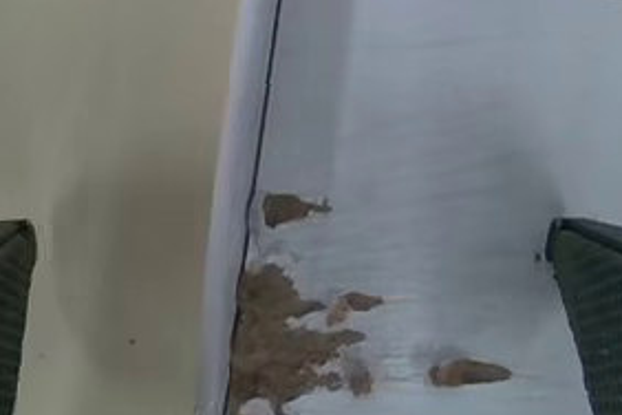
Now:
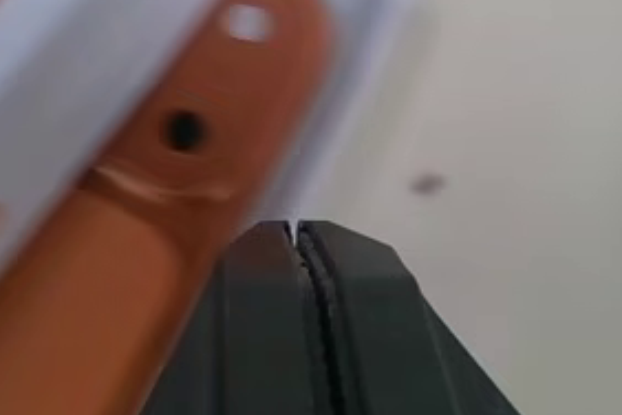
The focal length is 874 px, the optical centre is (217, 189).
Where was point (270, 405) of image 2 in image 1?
on the gripper
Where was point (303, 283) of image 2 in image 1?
on the gripper
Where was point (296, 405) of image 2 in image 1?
on the gripper
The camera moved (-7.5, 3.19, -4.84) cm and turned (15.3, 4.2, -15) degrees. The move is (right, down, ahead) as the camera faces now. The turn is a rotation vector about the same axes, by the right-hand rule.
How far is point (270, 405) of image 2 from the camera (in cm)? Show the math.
Same point in image 1: it moves with the camera, so can't triangulate
Estimated depth ≈ 6.3 cm
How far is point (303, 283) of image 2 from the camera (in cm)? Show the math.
Same point in image 1: it moves with the camera, so can't triangulate
Estimated depth ≈ 7.8 cm
